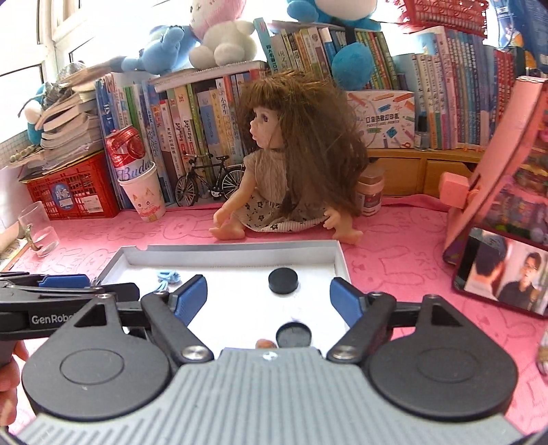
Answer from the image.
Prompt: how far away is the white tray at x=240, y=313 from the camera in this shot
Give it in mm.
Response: 252mm

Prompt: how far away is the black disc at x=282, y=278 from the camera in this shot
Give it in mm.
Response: 275mm

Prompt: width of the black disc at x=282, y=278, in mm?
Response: 32mm

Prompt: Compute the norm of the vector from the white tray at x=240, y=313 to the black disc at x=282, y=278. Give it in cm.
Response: 6.0cm

